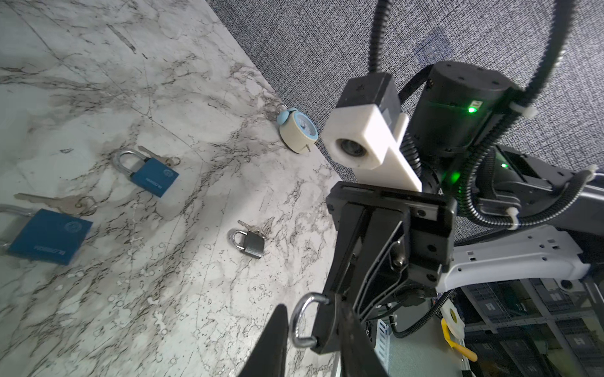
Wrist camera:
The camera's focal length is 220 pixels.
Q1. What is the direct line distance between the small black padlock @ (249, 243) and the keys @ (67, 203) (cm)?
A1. 18.6

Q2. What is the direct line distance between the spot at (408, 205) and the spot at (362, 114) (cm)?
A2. 7.3

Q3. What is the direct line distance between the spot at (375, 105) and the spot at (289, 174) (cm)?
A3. 36.0

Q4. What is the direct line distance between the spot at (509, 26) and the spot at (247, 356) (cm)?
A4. 71.0

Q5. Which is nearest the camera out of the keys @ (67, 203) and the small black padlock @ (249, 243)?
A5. keys

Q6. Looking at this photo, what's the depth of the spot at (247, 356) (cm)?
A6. 25.3

